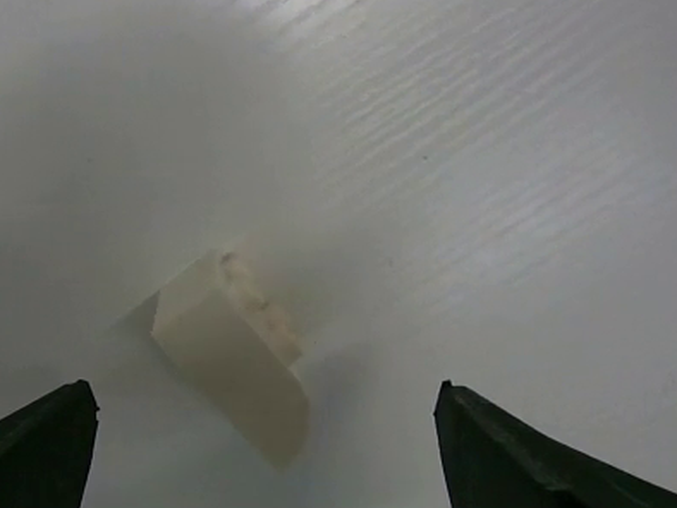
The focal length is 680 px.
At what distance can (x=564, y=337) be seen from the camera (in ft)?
0.656

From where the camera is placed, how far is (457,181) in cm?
18.1

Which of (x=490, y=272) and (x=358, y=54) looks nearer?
(x=358, y=54)

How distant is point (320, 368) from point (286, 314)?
0.066 ft

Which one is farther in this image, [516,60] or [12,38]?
[516,60]

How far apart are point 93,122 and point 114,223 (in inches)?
0.98

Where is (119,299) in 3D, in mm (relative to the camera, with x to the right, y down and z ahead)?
(-58, 12, 173)

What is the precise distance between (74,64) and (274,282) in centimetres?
7.2

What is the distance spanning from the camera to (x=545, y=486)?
86 millimetres

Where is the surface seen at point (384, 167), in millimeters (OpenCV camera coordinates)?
(11, -22, 177)

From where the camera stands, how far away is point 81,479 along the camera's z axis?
0.133 metres

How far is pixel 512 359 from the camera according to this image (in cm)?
19.9

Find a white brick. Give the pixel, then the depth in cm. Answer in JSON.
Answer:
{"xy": [232, 352], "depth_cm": 15.0}

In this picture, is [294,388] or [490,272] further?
[490,272]

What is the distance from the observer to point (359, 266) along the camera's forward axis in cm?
18.3

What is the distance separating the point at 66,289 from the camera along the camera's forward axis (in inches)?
6.69

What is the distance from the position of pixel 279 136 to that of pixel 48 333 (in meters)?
0.079

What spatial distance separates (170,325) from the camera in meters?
0.147
